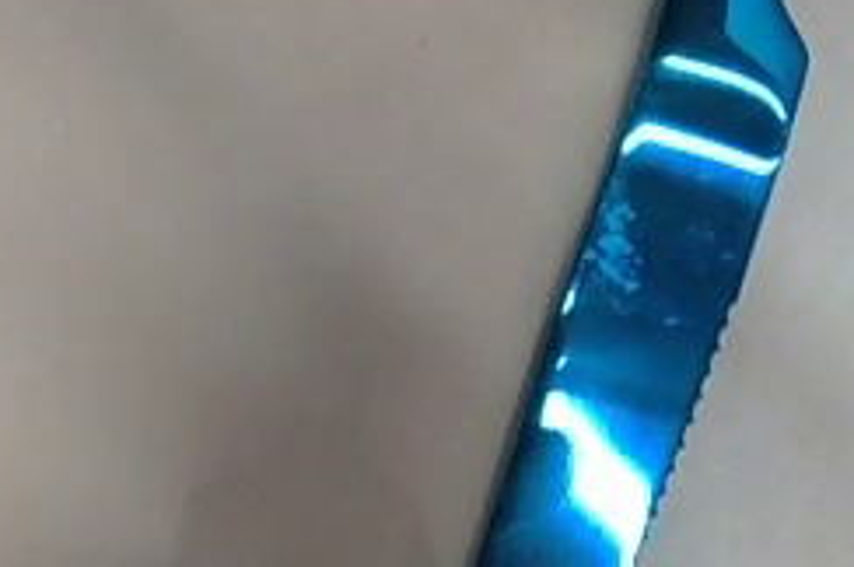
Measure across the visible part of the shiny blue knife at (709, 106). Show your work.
Actual span ≈ 1.9 cm
Endpoints: (637, 83), (790, 132)
Span in pixels = √((790 − 637)² + (132 − 83)²) = 161 px
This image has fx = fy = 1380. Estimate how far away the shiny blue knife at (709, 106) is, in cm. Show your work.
Distance from the camera = focal length × actual span / span in pixels = 1380 × 1.9 / 161 = 16.3 cm
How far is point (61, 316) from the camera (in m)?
0.17
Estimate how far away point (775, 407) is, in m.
0.17
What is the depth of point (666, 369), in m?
0.17
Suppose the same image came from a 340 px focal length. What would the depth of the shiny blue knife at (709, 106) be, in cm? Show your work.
Distance from the camera = focal length × actual span / span in pixels = 340 × 1.9 / 161 = 4.0 cm
